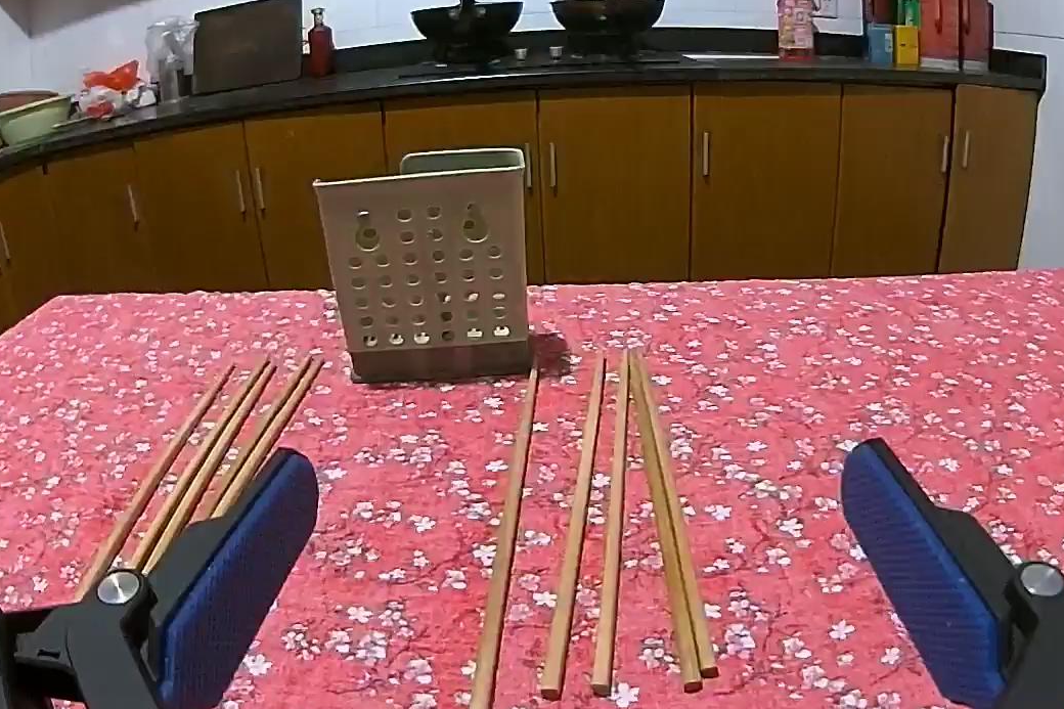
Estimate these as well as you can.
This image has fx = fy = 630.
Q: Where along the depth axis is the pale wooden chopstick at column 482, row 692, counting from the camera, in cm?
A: 19.7 cm.
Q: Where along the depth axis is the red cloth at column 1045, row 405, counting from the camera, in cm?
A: 34.6 cm.
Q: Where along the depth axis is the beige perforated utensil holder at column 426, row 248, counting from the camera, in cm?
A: 39.1 cm.
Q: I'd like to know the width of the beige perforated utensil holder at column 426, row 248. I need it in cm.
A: 12.7 cm.
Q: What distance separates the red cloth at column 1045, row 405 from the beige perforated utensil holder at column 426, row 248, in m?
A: 0.437 m.
